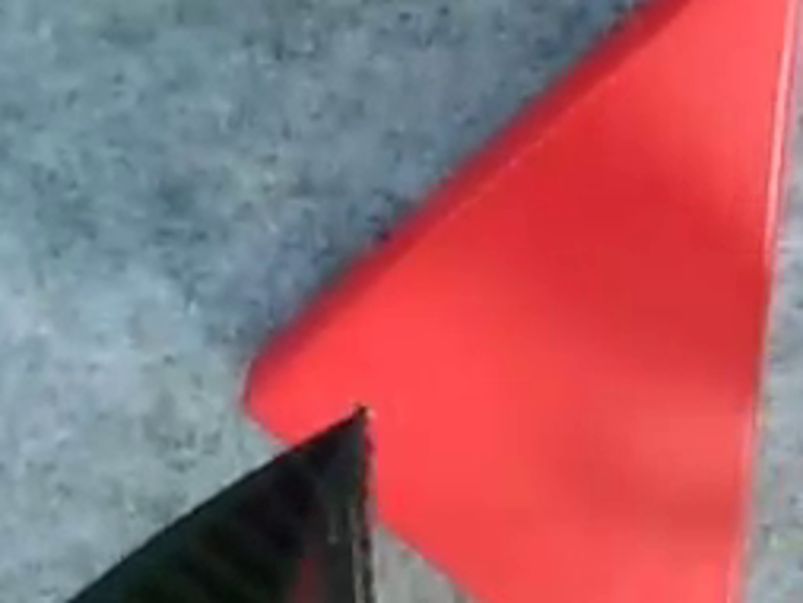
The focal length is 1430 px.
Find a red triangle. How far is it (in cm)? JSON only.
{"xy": [550, 341], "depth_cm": 12.9}
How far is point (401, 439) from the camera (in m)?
0.134
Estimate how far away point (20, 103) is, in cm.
12.9
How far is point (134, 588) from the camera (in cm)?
10.1
